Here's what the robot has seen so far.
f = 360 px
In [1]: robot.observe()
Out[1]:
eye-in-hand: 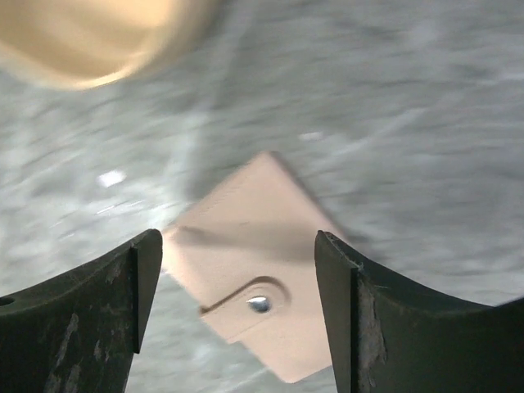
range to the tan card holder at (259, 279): 18.0 cm
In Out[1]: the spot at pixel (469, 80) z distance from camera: 14.5 cm
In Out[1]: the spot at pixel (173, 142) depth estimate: 16.3 cm
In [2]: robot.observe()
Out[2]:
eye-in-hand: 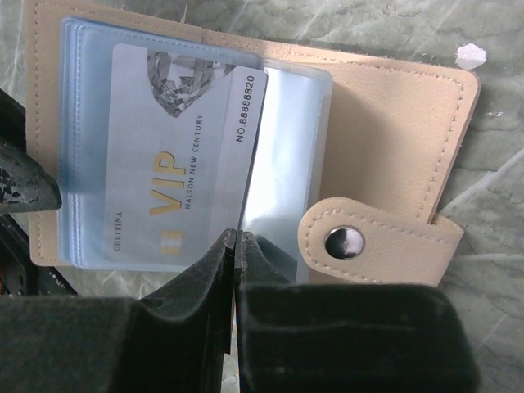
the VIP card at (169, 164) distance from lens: 13.4 cm
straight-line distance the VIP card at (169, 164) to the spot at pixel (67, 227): 4.8 cm
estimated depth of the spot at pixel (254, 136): 13.6 cm
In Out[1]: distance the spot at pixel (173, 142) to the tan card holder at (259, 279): 7.9 cm
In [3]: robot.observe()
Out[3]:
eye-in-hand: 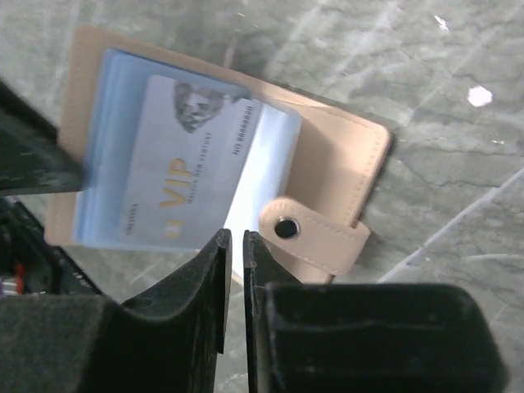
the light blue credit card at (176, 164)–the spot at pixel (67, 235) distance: 6.4 cm
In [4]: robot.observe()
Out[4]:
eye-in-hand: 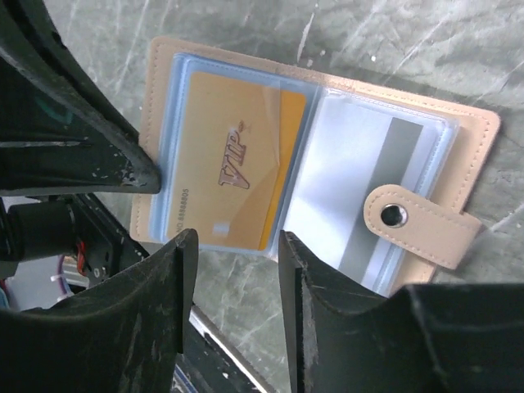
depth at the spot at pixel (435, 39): 15.2 cm
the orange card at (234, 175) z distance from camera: 17.8 cm
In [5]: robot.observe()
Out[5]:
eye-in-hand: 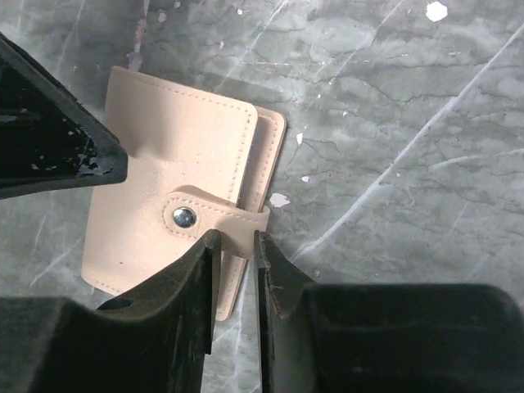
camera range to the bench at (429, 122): 14.1 cm
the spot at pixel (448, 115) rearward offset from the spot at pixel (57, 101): 3.2 cm
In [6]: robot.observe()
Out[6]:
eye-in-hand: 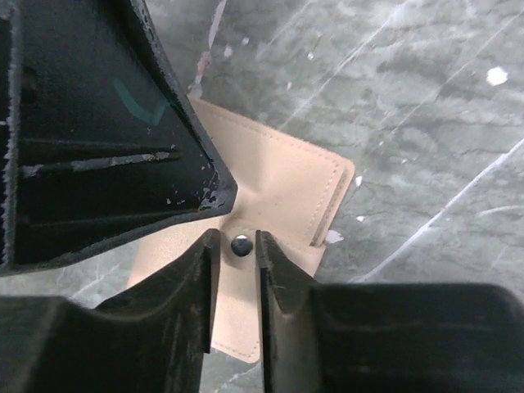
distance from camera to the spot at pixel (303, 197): 15.7 cm
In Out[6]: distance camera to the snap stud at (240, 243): 15.8 cm
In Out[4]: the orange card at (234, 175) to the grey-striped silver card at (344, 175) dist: 5.4 cm
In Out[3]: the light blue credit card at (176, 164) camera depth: 14.4 cm
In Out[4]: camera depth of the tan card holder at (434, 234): 14.5 cm
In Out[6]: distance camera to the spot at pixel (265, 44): 15.3 cm
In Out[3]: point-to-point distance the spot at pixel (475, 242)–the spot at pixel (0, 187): 18.7 cm
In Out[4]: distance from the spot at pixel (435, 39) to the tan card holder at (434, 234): 8.2 cm
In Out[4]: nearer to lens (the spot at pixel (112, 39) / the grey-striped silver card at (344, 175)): the grey-striped silver card at (344, 175)
